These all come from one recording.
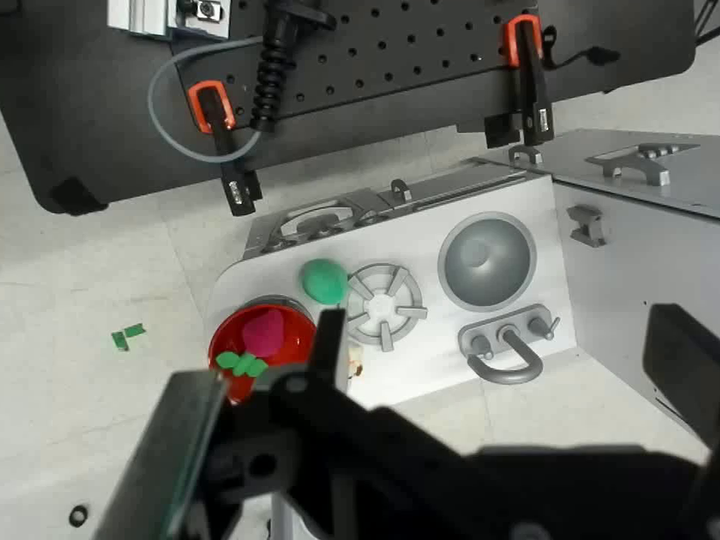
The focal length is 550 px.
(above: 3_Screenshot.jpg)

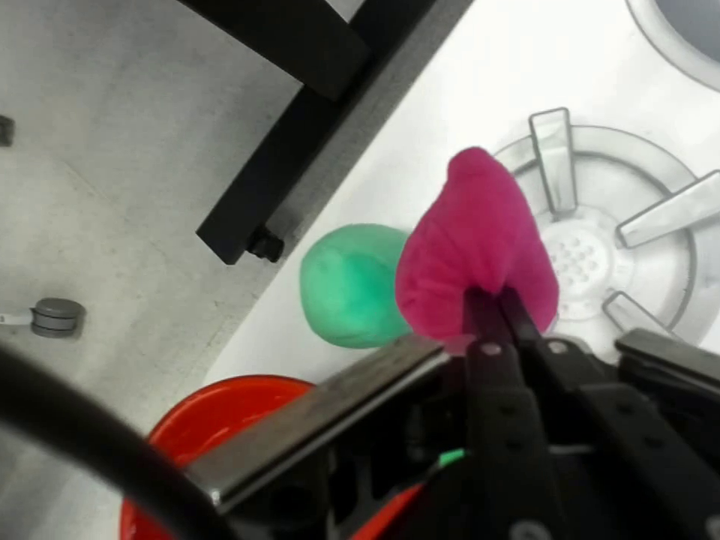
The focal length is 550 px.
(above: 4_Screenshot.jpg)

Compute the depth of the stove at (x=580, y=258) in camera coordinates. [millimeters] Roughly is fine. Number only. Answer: 256
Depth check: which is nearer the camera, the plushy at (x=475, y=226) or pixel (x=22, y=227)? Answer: plushy at (x=475, y=226)
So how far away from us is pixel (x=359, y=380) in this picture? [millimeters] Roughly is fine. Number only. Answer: 115
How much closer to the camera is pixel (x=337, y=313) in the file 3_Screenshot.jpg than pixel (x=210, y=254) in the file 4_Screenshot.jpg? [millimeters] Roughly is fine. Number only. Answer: 746
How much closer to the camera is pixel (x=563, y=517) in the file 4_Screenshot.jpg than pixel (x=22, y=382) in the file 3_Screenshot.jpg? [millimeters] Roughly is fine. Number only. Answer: 1218
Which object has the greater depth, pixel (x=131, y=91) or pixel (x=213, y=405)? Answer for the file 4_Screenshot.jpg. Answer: pixel (x=131, y=91)
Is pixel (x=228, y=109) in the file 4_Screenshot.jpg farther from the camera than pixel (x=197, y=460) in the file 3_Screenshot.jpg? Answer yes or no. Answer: Yes
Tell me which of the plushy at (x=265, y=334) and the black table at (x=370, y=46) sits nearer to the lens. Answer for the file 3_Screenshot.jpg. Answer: black table
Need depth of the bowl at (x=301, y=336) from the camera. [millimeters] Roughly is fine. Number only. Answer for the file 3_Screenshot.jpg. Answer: 814
